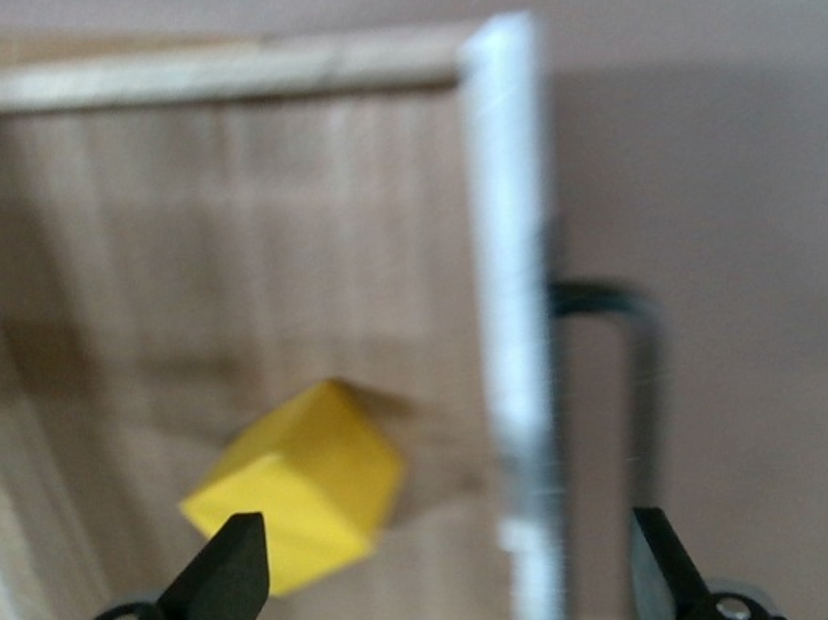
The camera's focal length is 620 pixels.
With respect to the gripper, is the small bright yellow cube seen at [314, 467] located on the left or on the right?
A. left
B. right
A. left
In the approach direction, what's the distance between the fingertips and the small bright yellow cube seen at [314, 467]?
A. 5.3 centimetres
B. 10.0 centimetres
A. 5.3 centimetres
